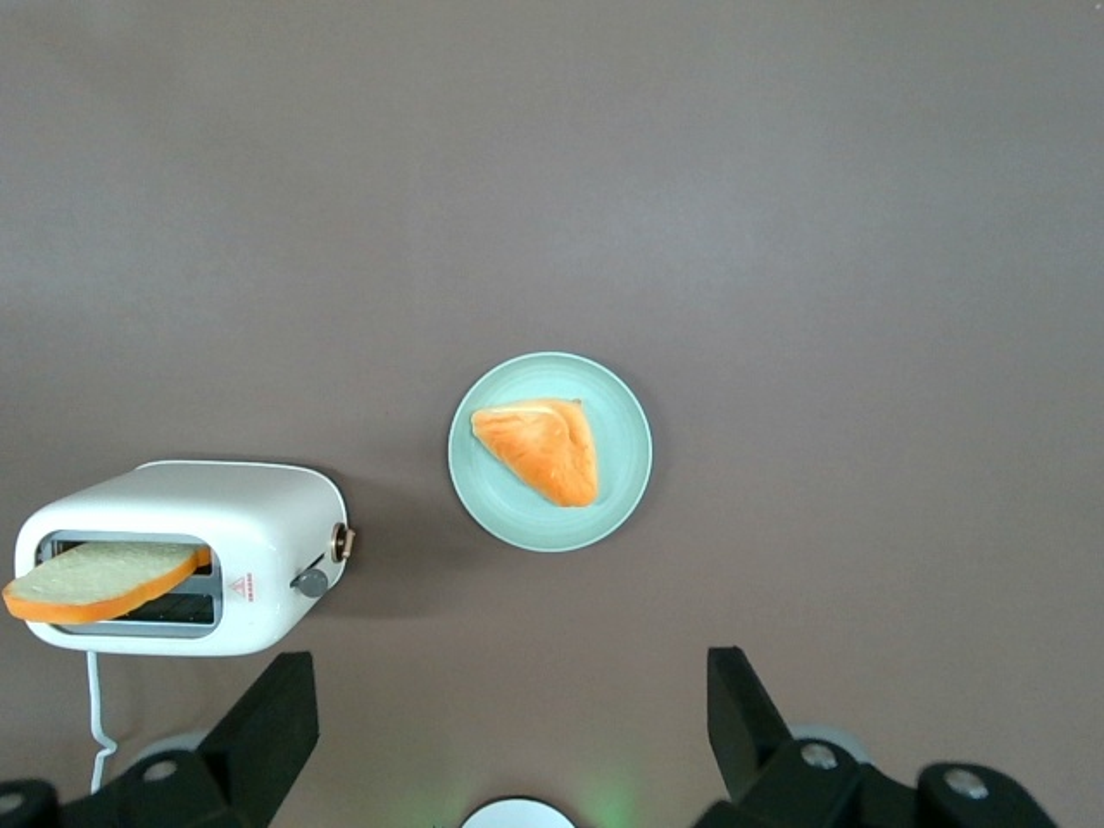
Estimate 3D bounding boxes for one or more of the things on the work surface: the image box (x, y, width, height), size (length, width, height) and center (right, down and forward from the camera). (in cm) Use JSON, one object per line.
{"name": "light green plate", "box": [448, 352, 204, 200], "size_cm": [19.8, 19.5, 1.9], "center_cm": [-0.2, 3.9, 66.9]}

